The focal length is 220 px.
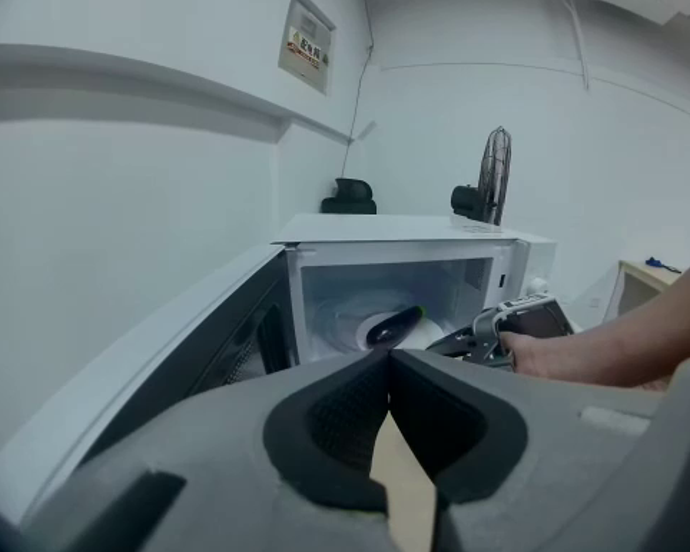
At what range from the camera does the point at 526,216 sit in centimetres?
115.3

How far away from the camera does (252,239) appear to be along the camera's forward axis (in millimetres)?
1152

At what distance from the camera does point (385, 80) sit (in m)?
1.271

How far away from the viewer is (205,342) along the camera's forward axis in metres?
0.099

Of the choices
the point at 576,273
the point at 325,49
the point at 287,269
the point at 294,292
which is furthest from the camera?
the point at 576,273

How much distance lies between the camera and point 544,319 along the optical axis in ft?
0.606

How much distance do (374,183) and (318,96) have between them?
0.772m

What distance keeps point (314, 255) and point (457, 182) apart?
1.488m

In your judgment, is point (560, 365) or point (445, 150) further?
point (445, 150)

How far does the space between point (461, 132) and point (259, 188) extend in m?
1.383

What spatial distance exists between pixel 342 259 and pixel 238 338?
0.490ft

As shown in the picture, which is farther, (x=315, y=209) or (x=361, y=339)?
(x=315, y=209)

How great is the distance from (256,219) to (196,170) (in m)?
0.405

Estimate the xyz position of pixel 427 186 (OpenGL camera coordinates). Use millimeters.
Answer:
(594, 659, -1419)

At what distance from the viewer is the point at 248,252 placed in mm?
198

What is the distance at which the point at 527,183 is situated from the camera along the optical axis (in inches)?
42.24

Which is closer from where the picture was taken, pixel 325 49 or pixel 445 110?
pixel 325 49

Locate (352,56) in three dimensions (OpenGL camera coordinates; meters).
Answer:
(-0.025, 1.616, -1.137)

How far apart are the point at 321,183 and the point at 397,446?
143.2cm

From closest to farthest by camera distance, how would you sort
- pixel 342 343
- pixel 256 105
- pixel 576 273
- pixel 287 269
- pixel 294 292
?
pixel 287 269, pixel 294 292, pixel 342 343, pixel 256 105, pixel 576 273

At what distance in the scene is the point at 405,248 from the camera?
25.7 cm

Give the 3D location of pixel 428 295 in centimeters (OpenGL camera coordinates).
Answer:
(20.4, -5.2, -50.9)

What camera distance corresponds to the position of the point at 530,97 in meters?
0.834
